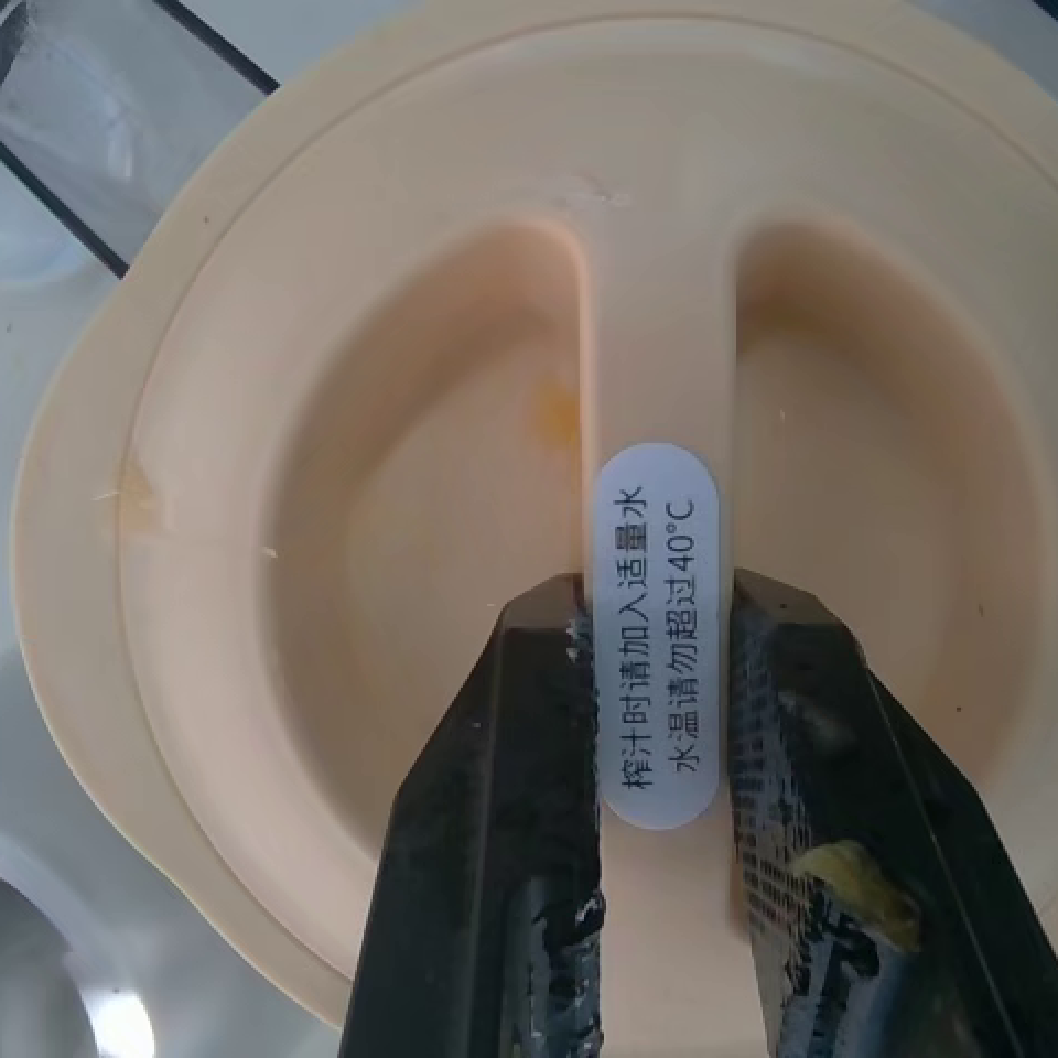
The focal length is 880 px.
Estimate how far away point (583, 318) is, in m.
0.093
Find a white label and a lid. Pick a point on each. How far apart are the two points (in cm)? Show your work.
White label: at (657, 600), depth ≈ 8.9 cm
Lid: at (794, 243), depth ≈ 9.7 cm
Gap across the image ≈ 4.3 cm
Depth gap = 9.7 − 8.9 = 0.8 cm
Total distance = √(gap across the image² + depth gap²) = √(4.3² + 0.8²) = 4.4 cm
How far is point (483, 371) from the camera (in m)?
0.109
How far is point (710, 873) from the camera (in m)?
0.095
